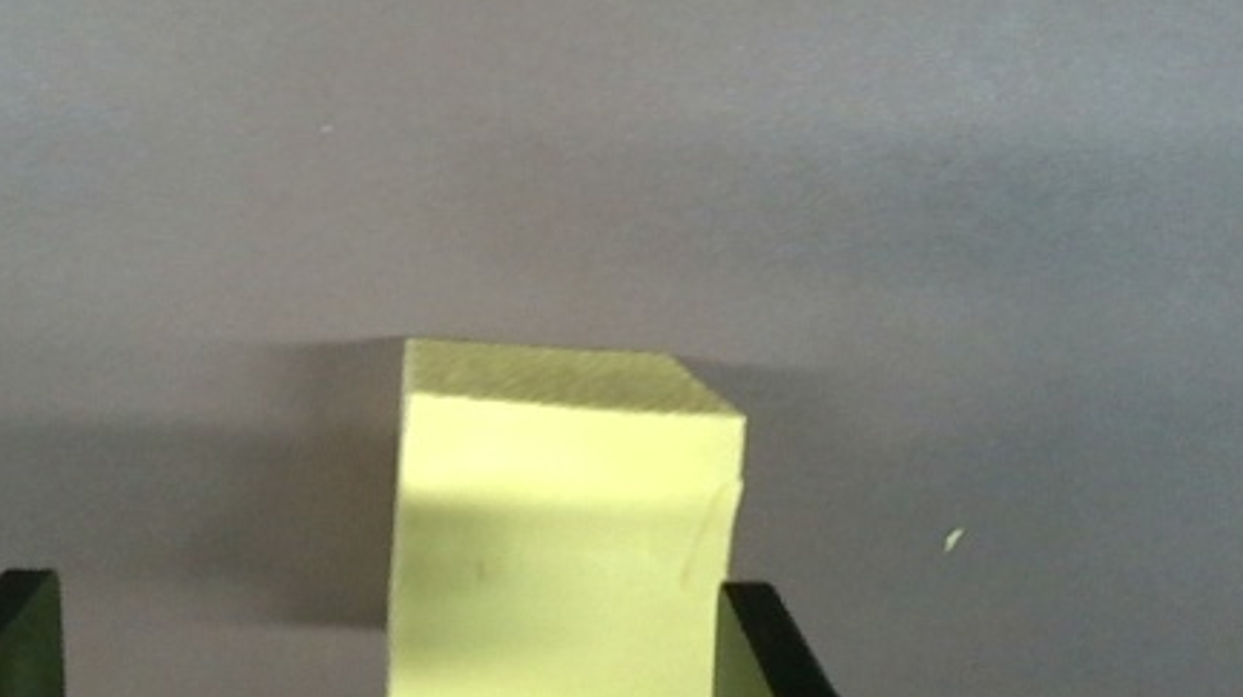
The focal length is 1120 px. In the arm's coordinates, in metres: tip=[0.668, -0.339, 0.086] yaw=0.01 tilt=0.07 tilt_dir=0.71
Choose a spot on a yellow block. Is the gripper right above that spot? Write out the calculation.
Yellow block: pixel (569, 477)
Spot straight below the gripper: (391, 566)
Offset right in the image ~ 0.031 m
Offset up in the image ~ 0.015 m
Image right, in the arm's axes = (cos(yaw), sin(yaw)) = (cos(0.01), sin(0.01)) = (1.000, 0.010)
Image up, in the arm's axes = (-sin(yaw), cos(yaw)) = (-0.010, 1.000)
Move = offset right * image right + offset up * image up = 0.031 * (1.000, 0.010) + 0.015 * (-0.010, 1.000) = (0.031, 0.015) m
New position = tip + move = (0.668, -0.339) + (0.031, 0.015) = (0.699, -0.324) m
Length of the move = sqrt(0.031**2 + 0.015**2) = 0.034 m
Lined up (within 0.02 m)? 0.034 >= 0.02, so no
